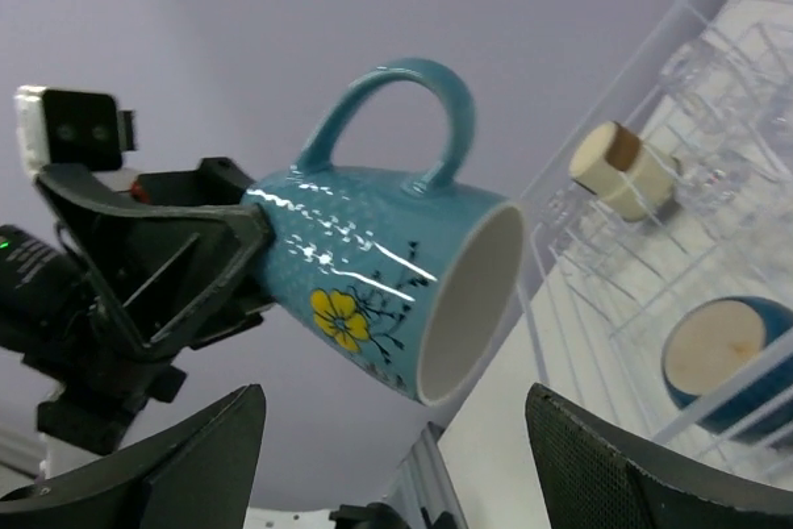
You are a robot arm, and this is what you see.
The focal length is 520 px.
[request] For a person standing opposite the camera and facing it, which side of the light blue mug @ <396, 263> is the cup @ <726, 332> on from their point of view, left or right?
[reply] Left
[request] If the photo were rotated 90 degrees counterclockwise, would the light blue mug @ <396, 263> appear below or above the cup @ <726, 332>?
[reply] Below
[request] Does `assert z(the cup @ <726, 332>) >= z(the light blue mug @ <396, 263>)` pass, with z the distance along the camera's optical axis?
[reply] Yes
